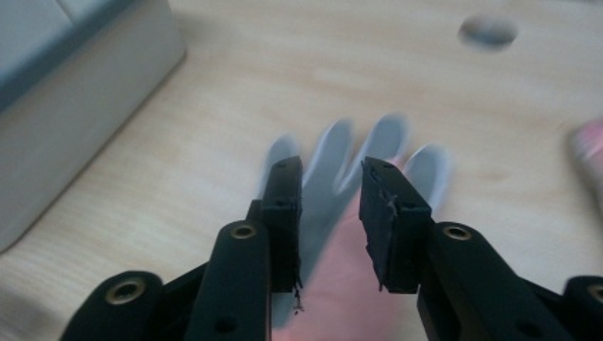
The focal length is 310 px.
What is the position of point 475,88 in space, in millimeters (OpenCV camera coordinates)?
(147, -69, 259)

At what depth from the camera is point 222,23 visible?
341 millimetres

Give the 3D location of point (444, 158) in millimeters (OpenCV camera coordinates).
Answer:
(99, -8, 213)

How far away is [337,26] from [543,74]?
0.192m

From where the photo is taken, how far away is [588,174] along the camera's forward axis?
0.208m

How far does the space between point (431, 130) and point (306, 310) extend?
16.2 centimetres

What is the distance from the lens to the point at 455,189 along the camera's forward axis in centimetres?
21.0

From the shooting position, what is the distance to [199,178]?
0.232 m

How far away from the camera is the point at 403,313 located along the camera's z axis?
17.2 cm

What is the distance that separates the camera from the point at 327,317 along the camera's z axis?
17.0 cm

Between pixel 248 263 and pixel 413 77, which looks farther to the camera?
pixel 413 77

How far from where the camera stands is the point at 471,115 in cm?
24.4

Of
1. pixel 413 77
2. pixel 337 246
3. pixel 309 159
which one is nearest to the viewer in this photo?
pixel 337 246

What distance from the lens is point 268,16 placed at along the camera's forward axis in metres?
0.341

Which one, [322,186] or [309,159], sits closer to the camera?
[322,186]

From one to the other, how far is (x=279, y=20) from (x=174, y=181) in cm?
21.2

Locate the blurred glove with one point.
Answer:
[340,233]

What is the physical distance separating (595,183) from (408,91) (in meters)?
0.141
